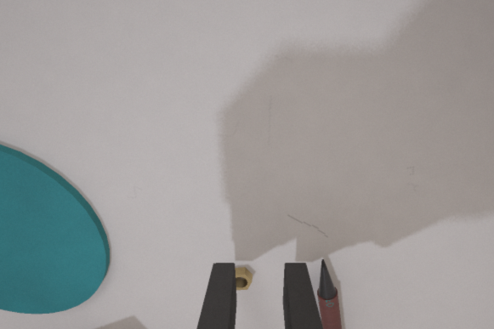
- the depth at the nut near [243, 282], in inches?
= 6.0
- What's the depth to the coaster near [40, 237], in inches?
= 5.5
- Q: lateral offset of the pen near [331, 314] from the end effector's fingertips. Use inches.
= 1.3 to the right
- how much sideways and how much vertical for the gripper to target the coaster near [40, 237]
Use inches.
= 3.7 to the left, 0.4 up
